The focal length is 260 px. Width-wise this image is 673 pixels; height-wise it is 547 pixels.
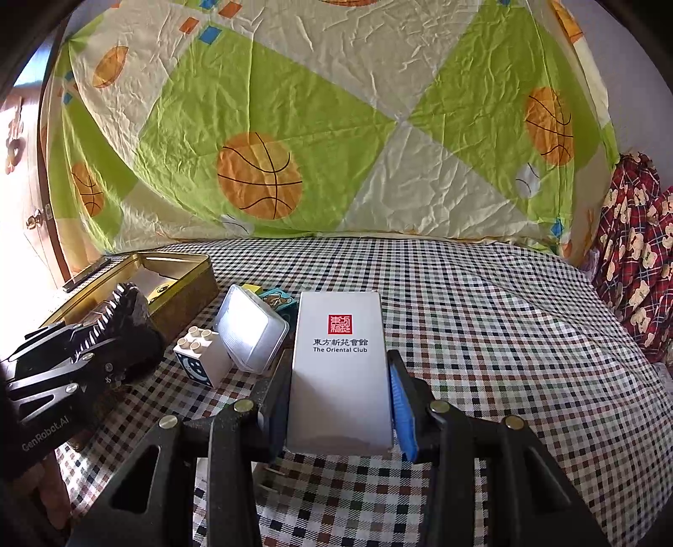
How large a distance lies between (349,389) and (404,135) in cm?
38.6

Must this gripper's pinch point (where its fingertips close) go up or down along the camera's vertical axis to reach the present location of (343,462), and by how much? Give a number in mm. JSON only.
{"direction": "down", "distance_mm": 72}

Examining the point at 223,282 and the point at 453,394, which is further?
the point at 223,282

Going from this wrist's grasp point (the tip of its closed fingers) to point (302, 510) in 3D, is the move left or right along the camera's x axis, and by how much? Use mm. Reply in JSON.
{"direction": "left", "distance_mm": 23}

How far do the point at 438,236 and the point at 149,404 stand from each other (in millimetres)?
474

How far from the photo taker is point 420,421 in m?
0.072

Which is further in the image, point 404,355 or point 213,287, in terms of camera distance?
point 213,287

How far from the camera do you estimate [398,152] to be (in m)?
0.360

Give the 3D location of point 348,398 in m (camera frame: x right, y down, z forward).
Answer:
(0.003, 0.043, 0.096)

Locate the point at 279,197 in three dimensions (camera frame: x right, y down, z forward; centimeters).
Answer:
(-10.0, -15.5, 40.6)

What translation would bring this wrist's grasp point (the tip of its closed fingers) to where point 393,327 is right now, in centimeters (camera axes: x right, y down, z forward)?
(5.2, 0.1, 12.3)

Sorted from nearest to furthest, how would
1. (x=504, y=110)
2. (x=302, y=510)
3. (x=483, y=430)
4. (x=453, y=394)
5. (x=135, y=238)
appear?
1. (x=483, y=430)
2. (x=302, y=510)
3. (x=453, y=394)
4. (x=504, y=110)
5. (x=135, y=238)

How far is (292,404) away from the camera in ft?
0.307

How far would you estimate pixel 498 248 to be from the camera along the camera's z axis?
395 mm

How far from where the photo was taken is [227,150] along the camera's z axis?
36.4cm

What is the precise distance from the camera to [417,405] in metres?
0.079

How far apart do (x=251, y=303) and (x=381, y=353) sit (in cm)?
13.8

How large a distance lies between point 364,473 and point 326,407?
78 millimetres

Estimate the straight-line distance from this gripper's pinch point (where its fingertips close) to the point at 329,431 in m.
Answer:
0.045

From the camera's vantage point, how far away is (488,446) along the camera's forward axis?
60 millimetres

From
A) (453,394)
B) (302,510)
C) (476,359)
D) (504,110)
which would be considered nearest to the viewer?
(302,510)

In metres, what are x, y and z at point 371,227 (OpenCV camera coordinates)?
(0.055, -0.108, 0.435)

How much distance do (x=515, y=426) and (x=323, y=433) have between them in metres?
0.069

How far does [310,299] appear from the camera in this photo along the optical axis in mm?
127

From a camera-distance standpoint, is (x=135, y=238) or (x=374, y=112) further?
(x=135, y=238)

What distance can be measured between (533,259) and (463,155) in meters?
0.209

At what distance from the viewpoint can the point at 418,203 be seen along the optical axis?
40.1 centimetres
